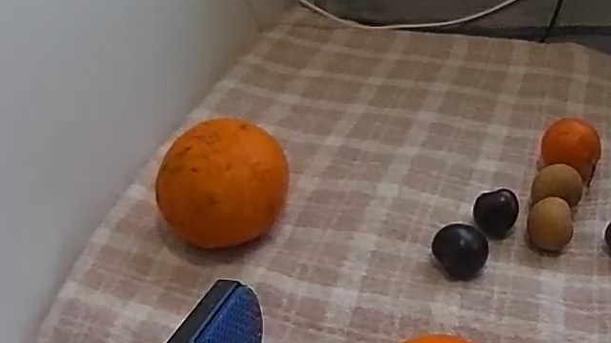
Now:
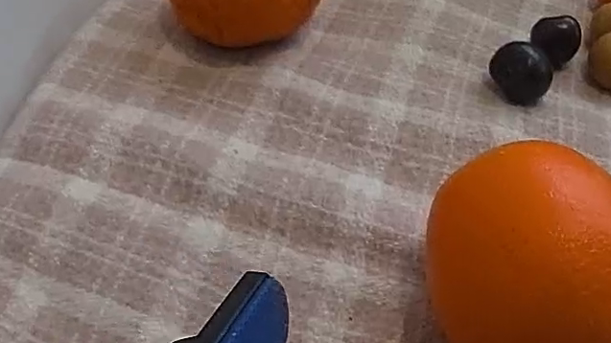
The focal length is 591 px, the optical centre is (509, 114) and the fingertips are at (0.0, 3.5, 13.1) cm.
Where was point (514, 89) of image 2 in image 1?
[453, 266]
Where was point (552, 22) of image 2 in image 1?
[491, 196]
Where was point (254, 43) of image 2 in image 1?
[233, 245]
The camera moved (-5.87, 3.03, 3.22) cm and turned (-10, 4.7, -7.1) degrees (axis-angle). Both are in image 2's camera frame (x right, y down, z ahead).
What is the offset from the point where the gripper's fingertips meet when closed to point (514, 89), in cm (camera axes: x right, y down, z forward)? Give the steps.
In image 1: (453, 266)
Lens distortion: small
Without the rotation = (453, 266) rotated by (10, -4.7, 7.1) degrees = (394, 150)
Shift in x = 394 - 514 = -120 px
Pixels from centre = 394 - 509 = -115 px
Depth = (focal length * move right - pixels from centre * move ahead) / shift = (591 * (-5.87) - (-115) * 3.22) / (-120) = (-3469.17 - (-370.3)) / (-120) = -3098.87 / (-120) = 25.8 cm
Right of the camera = (x - centre x) * depth / focal length = (514 - 509) * 25.8 / 591 = 0.2 cm
Down from the camera = (y - centre y) * depth / focal length = (89 - 114) * 25.8 / 591 = -1.1 cm
Offset = (right, down, depth) - fingertips = (0.2, -1.1, 25.8) - (0.0, 3.5, 13.1) = (0.2, -4.6, 12.7) cm
Is that point where the fingertips would close? no
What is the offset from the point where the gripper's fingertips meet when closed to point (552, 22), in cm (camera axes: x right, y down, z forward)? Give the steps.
In image 1: (491, 196)
Lens distortion: small
Without the rotation = (491, 196) rotated by (10, -4.7, 7.1) degrees = (439, 87)
Shift in x = 439 - 552 = -113 px
Pixels from centre = 439 - 509 = -70 px
Depth = (focal length * move right - pixels from centre * move ahead) / shift = (591 * (-5.87) - (-70) * 3.22) / (-113) = (-3469.17 - (-225.4)) / (-113) = -3243.77 / (-113) = 28.7 cm
Right of the camera = (x - centre x) * depth / focal length = (552 - 509) * 28.7 / 591 = 2.1 cm
Down from the camera = (y - centre y) * depth / focal length = (22 - 114) * 28.7 / 591 = -4.5 cm
Offset = (right, down, depth) - fingertips = (2.1, -4.5, 28.7) - (0.0, 3.5, 13.1) = (2.1, -8.0, 15.6) cm
Is that point where the fingertips would close? no
